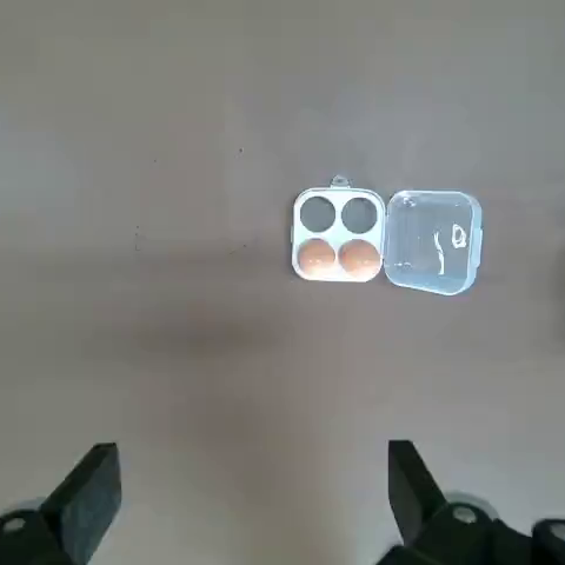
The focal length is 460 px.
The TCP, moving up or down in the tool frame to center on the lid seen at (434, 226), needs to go 7.8 cm up.
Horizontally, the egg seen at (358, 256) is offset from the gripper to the right.
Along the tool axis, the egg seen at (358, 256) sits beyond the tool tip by 36.3 cm.
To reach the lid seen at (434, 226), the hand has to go right.
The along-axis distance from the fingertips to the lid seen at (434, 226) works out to 35.3 cm.
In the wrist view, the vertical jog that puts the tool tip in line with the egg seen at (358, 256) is 4.5 cm up.
